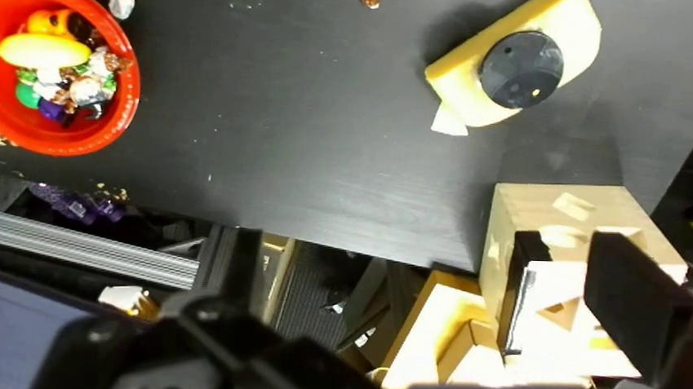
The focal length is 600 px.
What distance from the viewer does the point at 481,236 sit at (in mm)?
707

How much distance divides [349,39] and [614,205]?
0.322m

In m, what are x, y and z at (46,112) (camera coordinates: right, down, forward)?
(-0.295, -0.081, 0.571)

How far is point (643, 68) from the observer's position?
1.991 ft

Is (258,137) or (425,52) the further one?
(258,137)

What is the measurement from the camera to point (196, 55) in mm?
587

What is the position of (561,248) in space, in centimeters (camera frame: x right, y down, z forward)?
(19.9, 5.0, 57.1)

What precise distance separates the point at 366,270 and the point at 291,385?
1466mm

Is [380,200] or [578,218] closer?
[578,218]

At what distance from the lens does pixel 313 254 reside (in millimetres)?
1537

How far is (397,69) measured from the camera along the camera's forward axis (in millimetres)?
601

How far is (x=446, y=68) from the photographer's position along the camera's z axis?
0.571m

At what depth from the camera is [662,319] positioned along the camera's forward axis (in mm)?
131

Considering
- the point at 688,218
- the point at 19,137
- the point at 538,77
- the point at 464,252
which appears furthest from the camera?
the point at 688,218

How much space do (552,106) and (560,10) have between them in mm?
120

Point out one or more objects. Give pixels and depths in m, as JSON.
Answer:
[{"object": "glossy plastic bowl", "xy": [64, 140], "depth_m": 0.574}, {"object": "matt foam sponge brush", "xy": [570, 23], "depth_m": 0.535}]

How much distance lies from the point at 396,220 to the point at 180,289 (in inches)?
10.02

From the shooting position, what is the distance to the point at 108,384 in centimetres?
9.2
